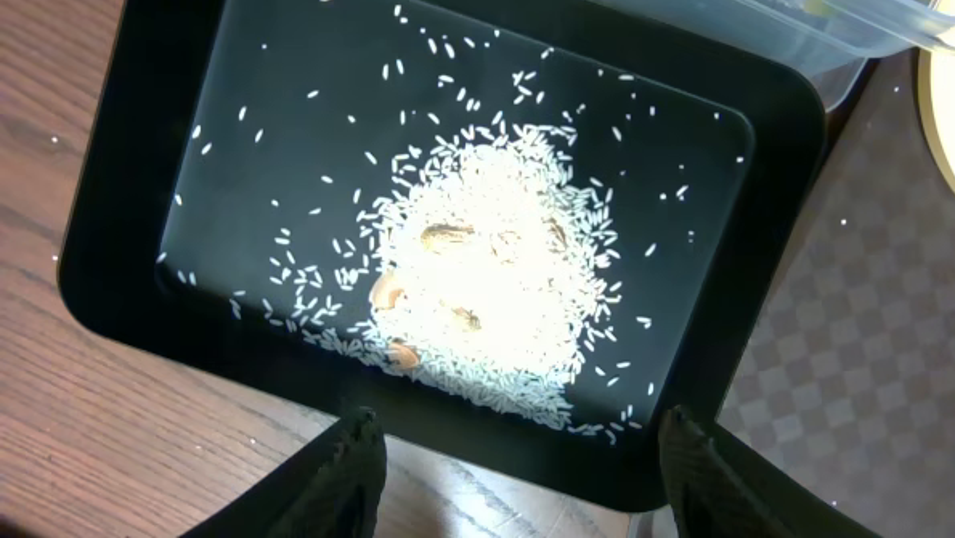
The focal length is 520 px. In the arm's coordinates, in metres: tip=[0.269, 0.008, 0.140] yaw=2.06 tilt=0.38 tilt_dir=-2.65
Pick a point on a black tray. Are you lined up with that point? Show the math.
Black tray: at (125, 299)
Going straight down, the gripper lands at: (515, 300)
Gap right in the picture ≈ -0.174 m
Gap up in the picture ≈ 0.002 m
Picture right, in the arm's axes = (cos(yaw), sin(yaw)) = (cos(2.06), sin(2.06)) = (-0.470, 0.883)
Picture up, in the arm's axes = (-sin(yaw), cos(yaw)) = (-0.883, -0.470)
Move = gap right · picture right + gap up · picture up = -0.174 · (-0.470, 0.883) + 0.002 · (-0.883, -0.470) = (0.080, -0.155) m
Target = tip + move = (0.269, 0.008) + (0.080, -0.155) = (0.349, -0.147) m
Distance to move = √(0.080² + (-0.155)²) = 0.174 m
Lined up (within 0.02 m)? 0.174 ≥ 0.02, so no
